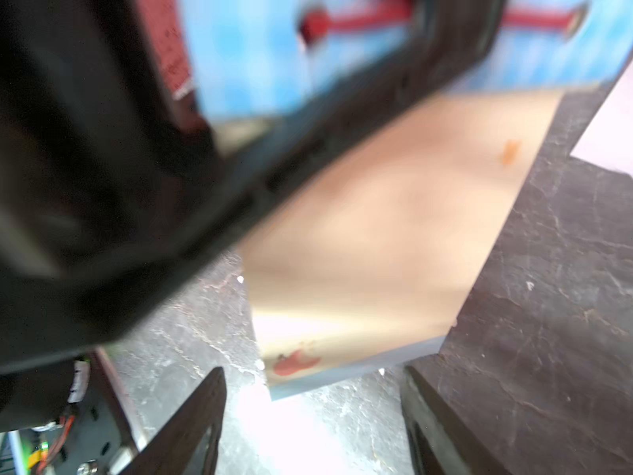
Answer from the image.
### For this image, determine the depth of the spot at pixel (177,354). Measure in cm. Spell it out.
twenty-six centimetres

### Is the spot at pixel (403,255) less than 17 centimetres out from the lens? (yes/no)
yes

### Let me check the distance from the spot at pixel (609,166) to the spot at pixel (177,354). Measure in cm. Spell it out.
forty centimetres

### Can you tell how far the spot at pixel (609,166) is from the camera? Measure in cm. Spell it out.
twenty-one centimetres

### distance from camera to the spot at pixel (554,177)? Measure in cm. Spell it out.
twenty-two centimetres

### Where along the depth axis is the spot at pixel (200,394), counting from the camera? Measure in cm. Spell it out.
eight centimetres

